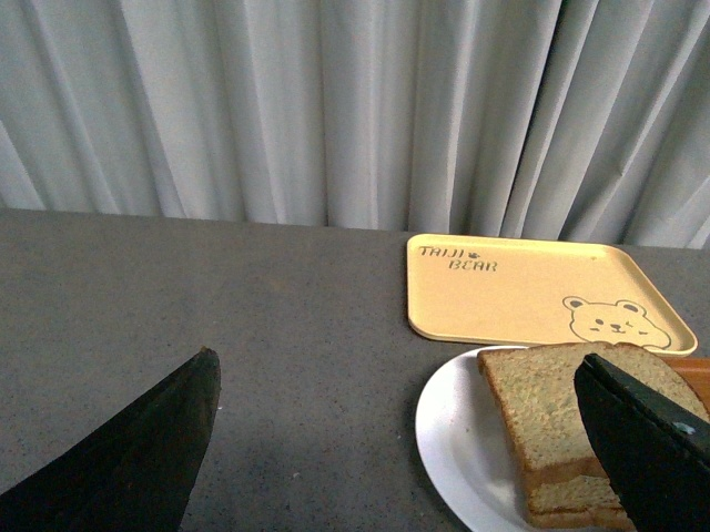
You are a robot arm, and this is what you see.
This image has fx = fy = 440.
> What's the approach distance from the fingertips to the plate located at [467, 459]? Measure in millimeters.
148 mm.
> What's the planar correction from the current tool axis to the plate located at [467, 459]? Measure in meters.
0.080 m right and 0.230 m down.
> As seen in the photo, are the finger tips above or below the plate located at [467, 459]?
Above.
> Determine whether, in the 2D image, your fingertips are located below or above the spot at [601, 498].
Above.
